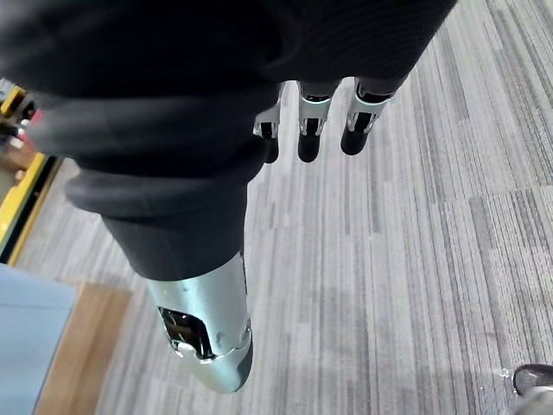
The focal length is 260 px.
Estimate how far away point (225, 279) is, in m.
0.07
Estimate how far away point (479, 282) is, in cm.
49.1
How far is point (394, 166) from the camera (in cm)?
67.8
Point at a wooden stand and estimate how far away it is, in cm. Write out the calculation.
Location: (72, 388)
Endpoints: (58, 345), (109, 361)
Apparent size = √((109 - 58)² + (361 - 345)²) = 53 px
Real size ≈ 18.6 cm
Depth = focal length × real size / apparent size = 260 × 18.6 / 53 = 91.2 cm
